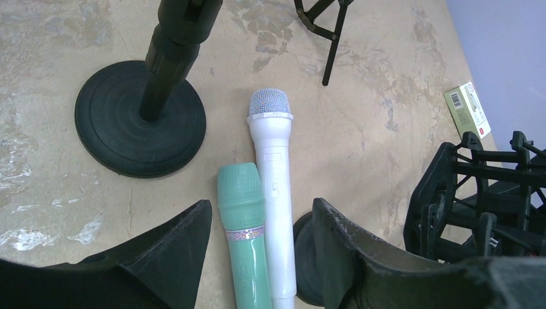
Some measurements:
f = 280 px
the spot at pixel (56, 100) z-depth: 226 mm
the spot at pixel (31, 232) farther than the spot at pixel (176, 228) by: 107 mm
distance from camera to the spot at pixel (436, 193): 257 mm
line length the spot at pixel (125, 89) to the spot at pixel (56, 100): 53 mm
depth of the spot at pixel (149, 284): 71 mm
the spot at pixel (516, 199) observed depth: 262 mm
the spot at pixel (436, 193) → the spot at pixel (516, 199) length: 81 mm
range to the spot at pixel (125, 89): 238 mm
